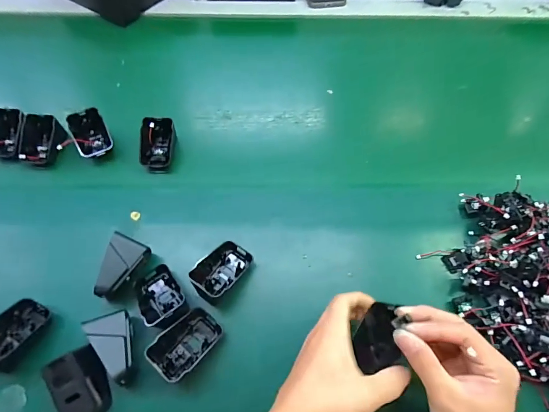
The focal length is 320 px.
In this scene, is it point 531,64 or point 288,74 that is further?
point 288,74

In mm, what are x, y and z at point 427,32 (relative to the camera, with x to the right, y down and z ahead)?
(385, -433, 791)

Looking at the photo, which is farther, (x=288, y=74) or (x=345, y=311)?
(x=288, y=74)

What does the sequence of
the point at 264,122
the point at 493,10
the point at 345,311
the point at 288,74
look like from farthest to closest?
the point at 288,74 → the point at 493,10 → the point at 264,122 → the point at 345,311

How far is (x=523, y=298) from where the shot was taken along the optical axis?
1.065 feet

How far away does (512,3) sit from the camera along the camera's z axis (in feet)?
2.132

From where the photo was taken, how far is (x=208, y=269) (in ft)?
1.211

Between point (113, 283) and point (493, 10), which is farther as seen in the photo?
point (493, 10)

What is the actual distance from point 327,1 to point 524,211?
0.527 meters

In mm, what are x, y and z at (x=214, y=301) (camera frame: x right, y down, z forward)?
(-67, 108, 372)

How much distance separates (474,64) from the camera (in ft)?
2.495

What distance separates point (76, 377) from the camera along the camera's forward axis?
0.314 meters

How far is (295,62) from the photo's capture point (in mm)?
960

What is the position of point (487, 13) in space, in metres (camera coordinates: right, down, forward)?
(0.434, -0.391, 0.636)

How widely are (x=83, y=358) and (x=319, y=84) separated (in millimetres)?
909

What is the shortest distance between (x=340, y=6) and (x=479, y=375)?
2.170 feet

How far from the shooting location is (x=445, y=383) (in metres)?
0.248

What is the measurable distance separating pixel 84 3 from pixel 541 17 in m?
0.909

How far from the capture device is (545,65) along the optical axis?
702 mm

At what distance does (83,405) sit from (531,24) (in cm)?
98.3

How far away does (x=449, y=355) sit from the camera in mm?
287

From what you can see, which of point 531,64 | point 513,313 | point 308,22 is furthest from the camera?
point 308,22

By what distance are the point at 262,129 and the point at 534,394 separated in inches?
17.82
